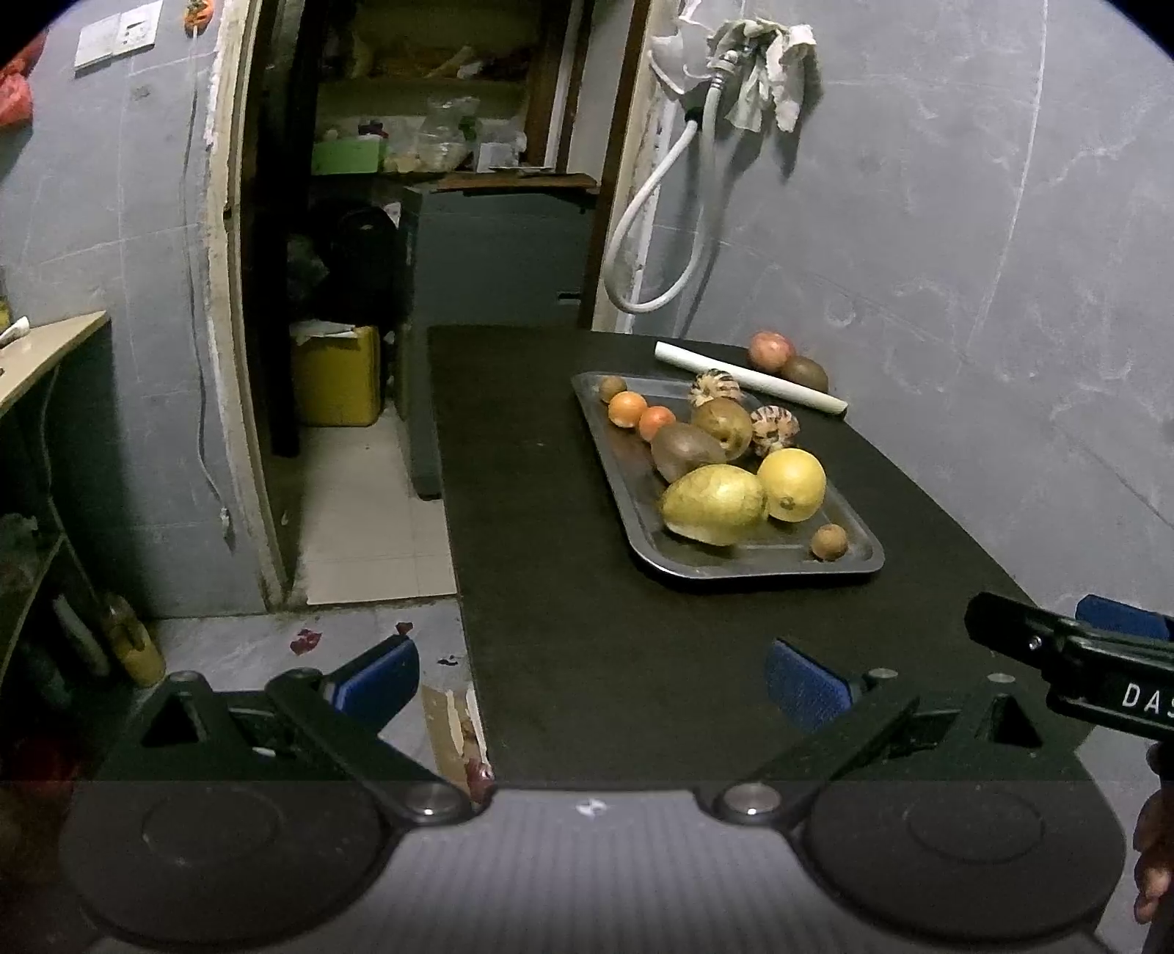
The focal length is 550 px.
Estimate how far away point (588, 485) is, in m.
0.399
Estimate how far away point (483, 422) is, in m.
0.449
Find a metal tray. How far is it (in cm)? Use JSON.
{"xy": [776, 551], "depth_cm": 37.0}
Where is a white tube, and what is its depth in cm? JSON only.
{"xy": [674, 356], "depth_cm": 61.9}
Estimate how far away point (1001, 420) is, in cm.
40.6
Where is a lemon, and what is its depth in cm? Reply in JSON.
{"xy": [792, 478], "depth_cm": 37.3}
